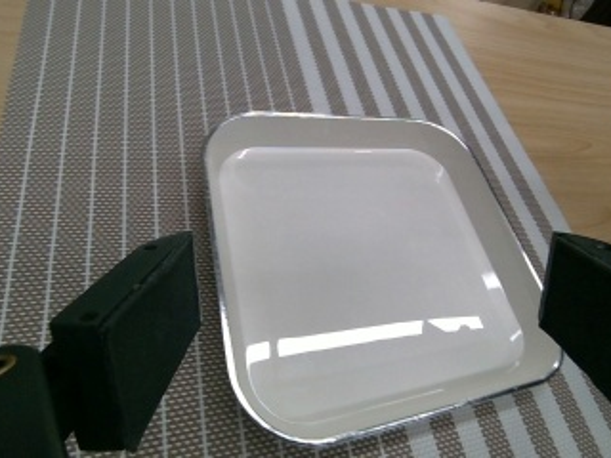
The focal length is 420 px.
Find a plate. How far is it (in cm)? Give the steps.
Location: (359, 268)
Endpoints: (319, 115), (411, 418)
Size in pixels = √((411 − 319)² + (418 − 115)²) = 317 px
Real size ≈ 15.0 cm
Depth = focal length × real size / size in pixels = 420 × 15.0 / 317 = 19.9 cm
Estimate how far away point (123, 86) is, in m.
0.211
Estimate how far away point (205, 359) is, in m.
0.155
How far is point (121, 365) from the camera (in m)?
0.064
